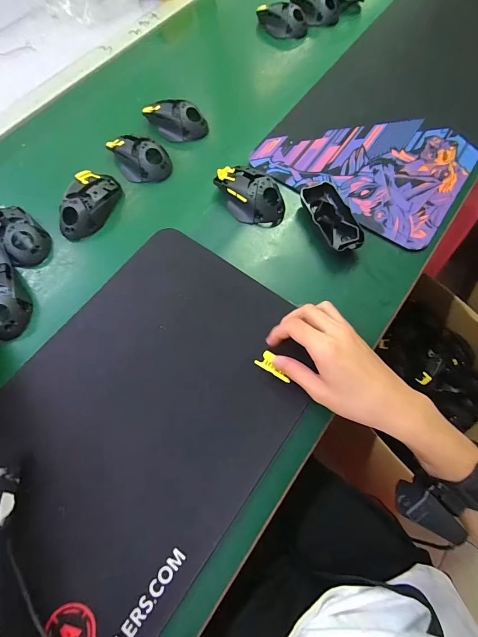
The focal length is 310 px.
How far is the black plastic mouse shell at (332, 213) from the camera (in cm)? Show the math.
Edges: (310, 186), (354, 250)
Actual span ≈ 10.9 cm
Apparent span = √((354 − 310)² + (250 − 186)²) = 78 px
Distance = focal length × actual span ÷ apparent span = 310 × 10.9 ÷ 78 = 43.3 cm
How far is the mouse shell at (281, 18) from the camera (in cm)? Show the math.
Edges: (257, 21), (306, 21)
Actual span ≈ 10.0 cm
Apparent span = 306 − 257 = 49 px
Distance = focal length × actual span ÷ apparent span = 310 × 10.0 ÷ 49 = 63.3 cm
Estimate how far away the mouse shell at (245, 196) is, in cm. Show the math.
Edges: (214, 185), (277, 185)
Actual span ≈ 9.0 cm
Apparent span = 277 − 214 = 63 px
Distance = focal length × actual span ÷ apparent span = 310 × 9.0 ÷ 63 = 44.3 cm
